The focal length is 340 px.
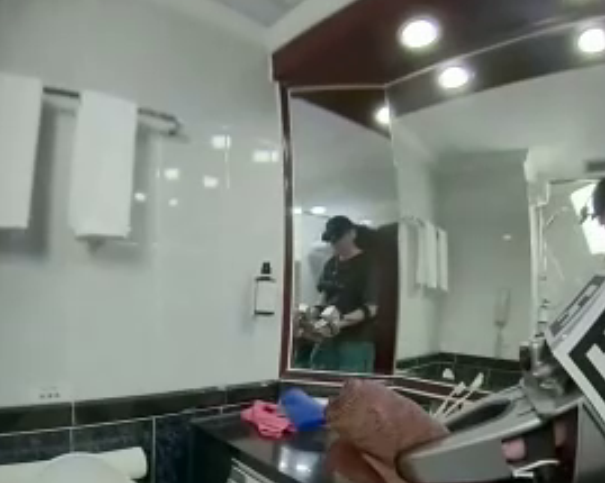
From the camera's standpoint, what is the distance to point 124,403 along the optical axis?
2.272 feet

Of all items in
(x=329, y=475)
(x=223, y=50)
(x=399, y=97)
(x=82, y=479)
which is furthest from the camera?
(x=399, y=97)

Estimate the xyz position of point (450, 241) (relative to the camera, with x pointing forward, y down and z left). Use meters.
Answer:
(2.174, -0.024, -0.888)

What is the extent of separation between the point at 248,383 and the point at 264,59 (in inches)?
45.79

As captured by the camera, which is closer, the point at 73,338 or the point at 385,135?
the point at 73,338

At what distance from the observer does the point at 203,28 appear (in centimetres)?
109.5

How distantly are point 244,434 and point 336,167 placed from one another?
37.41 inches

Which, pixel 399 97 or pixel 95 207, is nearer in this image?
pixel 95 207

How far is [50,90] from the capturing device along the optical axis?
0.628 m

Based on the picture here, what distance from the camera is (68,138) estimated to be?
2.289ft

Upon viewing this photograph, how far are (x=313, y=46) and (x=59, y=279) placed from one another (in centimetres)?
110.8

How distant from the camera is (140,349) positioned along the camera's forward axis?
2.474 ft

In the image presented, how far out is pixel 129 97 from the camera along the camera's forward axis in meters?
0.842

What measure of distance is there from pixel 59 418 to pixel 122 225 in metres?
0.485

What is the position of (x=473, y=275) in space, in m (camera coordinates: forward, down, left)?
(2.081, 0.156, -1.002)

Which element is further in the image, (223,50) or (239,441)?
(223,50)

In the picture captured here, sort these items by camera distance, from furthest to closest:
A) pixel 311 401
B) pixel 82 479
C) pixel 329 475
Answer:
1. pixel 311 401
2. pixel 329 475
3. pixel 82 479

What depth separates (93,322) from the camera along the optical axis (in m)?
0.670

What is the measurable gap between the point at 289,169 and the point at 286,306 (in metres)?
0.483

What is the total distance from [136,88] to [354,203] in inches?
31.29

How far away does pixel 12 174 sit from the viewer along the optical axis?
0.514 meters

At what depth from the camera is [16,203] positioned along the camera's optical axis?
50.9cm

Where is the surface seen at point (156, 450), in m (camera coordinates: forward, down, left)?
(0.738, 0.561, 0.362)
